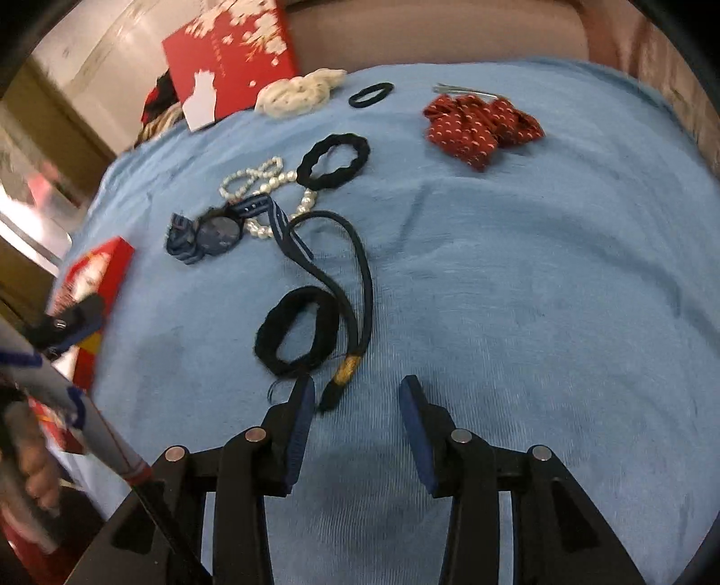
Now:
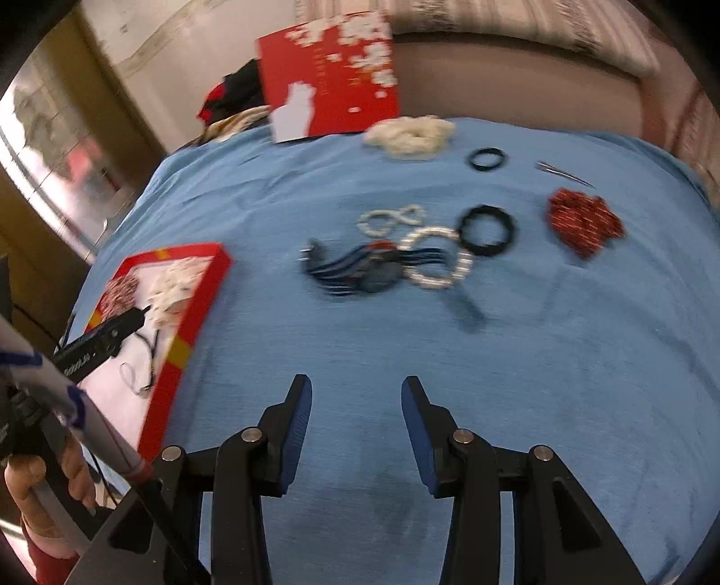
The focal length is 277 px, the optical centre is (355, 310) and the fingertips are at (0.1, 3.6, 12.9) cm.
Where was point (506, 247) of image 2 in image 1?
[357, 174]
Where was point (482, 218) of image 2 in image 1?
[333, 150]
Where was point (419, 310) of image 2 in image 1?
[252, 263]
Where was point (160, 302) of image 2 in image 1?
[77, 299]
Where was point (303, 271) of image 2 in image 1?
[166, 247]
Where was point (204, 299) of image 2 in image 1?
[109, 290]
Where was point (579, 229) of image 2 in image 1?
[460, 132]
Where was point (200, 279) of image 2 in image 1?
[104, 272]
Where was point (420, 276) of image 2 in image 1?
[257, 227]
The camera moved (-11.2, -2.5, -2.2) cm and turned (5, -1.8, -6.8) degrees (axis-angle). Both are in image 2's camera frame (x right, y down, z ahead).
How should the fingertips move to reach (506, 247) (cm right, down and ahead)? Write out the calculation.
In image 1: (357, 174)
Lens distortion: too large to triangulate
Depth ~ 20.5 cm
Right of the camera ~ 12.8 cm
Down from the camera ~ -5.3 cm
Offset = (right, down, depth) - fingertips = (12.8, -5.3, 20.5) - (0.1, 3.6, 12.9) = (12.7, -8.9, 7.6) cm
Between the fingers? no
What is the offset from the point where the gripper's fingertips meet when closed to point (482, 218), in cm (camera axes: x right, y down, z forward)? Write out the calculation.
In image 1: (333, 150)
Lens distortion: too large to triangulate
Depth ~ 22.8 cm
Right of the camera ~ 11.8 cm
Down from the camera ~ -8.6 cm
Offset = (right, down, depth) - fingertips = (11.8, -8.6, 22.8) - (0.1, 3.6, 12.9) = (11.7, -12.2, 9.9) cm
Between the fingers? no
